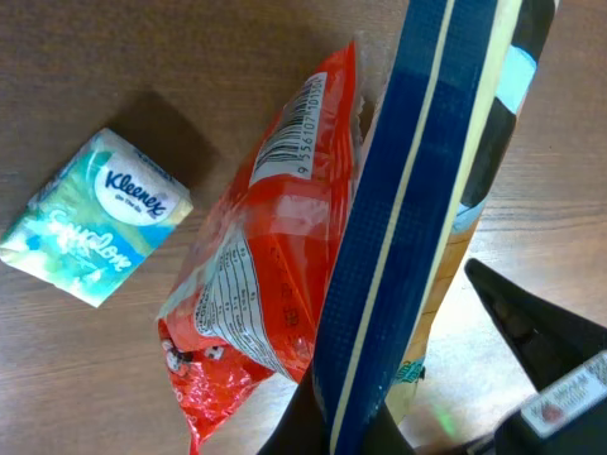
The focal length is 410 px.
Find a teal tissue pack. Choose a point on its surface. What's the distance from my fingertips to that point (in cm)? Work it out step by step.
Where the fingertips would meet: at (337, 373), depth ~ 9.5 cm
Teal tissue pack: at (103, 215), depth ~ 19.1 cm
Forward = object depth - fingertip depth = 19.1 - 9.5 = 9.6 cm
Right of the fingertips ~ -11.1 cm
Down from the fingertips ~ -4.0 cm
Distance = sqrt(forward**2 + right**2 + down**2) = sqrt(9.6**2 + (-11.1)**2 + (-4.0)**2) = 15.2 cm
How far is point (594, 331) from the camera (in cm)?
17.3
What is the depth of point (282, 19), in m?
0.204
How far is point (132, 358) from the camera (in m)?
0.267
